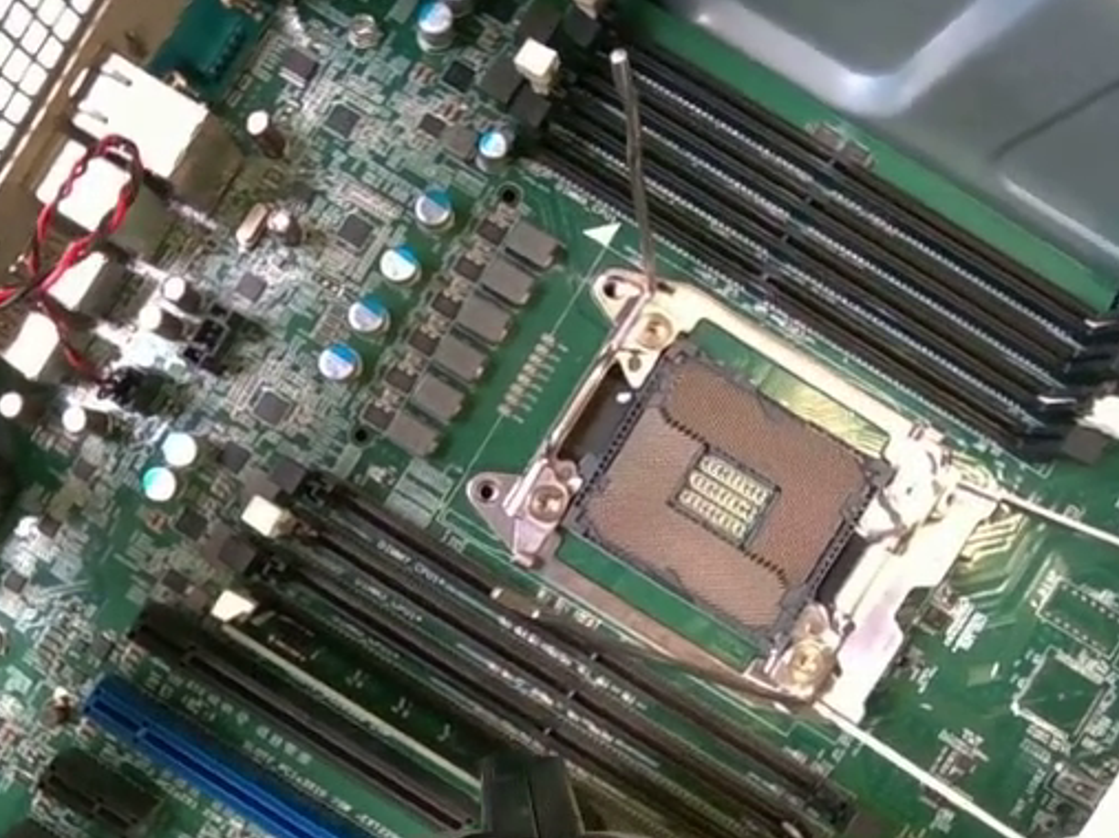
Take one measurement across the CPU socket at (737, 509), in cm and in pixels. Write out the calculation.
Actual size ≈ 8.6 cm
Endpoints: (567, 408), (899, 606)
Apparent size = sqrt((899 - 567)^2 + (606 - 408)^2) = 387 px
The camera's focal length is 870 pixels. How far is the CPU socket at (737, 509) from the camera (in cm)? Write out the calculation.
Distance from the camera = focal length * actual size / apparent size = 870 * 8.6 / 387 = 19.3 cm
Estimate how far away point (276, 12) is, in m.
0.206
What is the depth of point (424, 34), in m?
0.200
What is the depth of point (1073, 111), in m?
0.164
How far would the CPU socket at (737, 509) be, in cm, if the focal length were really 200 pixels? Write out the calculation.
Distance from the camera = focal length * actual size / apparent size = 200 * 8.6 / 387 = 4.4 cm
